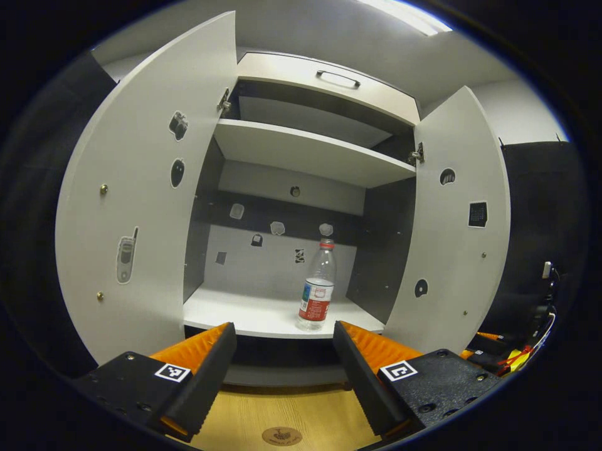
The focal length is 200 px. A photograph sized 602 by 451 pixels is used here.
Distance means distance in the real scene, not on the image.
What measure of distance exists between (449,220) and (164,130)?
1.549ft

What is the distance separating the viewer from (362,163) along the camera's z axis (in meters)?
0.464

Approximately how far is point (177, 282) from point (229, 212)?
1.149 feet

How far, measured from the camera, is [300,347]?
0.540 meters

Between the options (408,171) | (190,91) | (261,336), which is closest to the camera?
(190,91)

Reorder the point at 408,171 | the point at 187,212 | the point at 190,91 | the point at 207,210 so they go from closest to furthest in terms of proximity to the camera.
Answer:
1. the point at 190,91
2. the point at 187,212
3. the point at 408,171
4. the point at 207,210

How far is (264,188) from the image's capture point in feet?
2.016

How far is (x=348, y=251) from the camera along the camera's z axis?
67.6 centimetres

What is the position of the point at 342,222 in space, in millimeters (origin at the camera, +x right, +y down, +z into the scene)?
(142, -11, 671)

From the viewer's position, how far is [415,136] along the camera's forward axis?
0.423 m

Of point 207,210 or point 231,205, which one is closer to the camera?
point 207,210

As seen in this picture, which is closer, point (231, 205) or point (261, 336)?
point (261, 336)

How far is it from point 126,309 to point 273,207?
52.8 centimetres

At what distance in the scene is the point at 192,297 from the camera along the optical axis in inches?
16.74

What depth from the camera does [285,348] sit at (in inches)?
20.59

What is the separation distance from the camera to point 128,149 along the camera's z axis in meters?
0.109

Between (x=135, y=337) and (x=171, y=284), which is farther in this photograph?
(x=171, y=284)

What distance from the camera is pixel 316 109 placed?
1.596 feet

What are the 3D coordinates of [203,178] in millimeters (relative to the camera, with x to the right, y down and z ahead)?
(-215, -121, 397)

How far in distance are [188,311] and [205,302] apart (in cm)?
7.3

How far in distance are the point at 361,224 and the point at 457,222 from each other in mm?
400

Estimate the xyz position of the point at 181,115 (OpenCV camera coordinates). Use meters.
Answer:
(-0.143, -0.156, 0.179)

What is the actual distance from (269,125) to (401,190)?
386 mm
